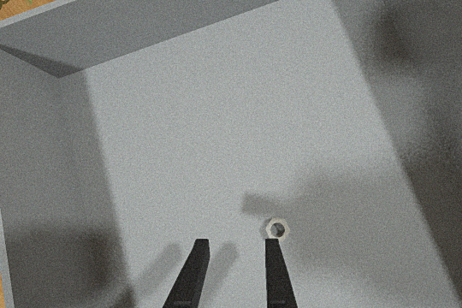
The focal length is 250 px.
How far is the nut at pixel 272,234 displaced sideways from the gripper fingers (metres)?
0.019 metres to the right.
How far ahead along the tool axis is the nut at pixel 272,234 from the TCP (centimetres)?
Approximately 2.7 centimetres.
